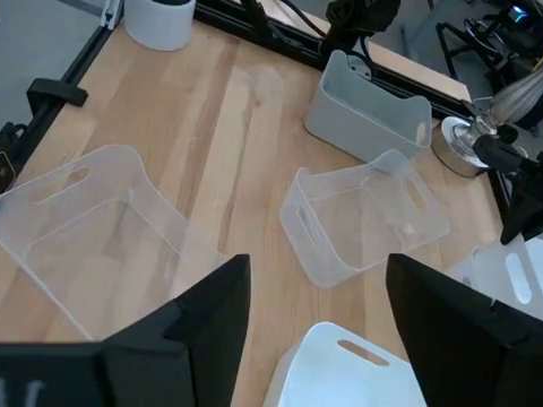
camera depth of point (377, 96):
63.1 centimeters
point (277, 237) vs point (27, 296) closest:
point (27, 296)
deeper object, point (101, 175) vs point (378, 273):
point (378, 273)
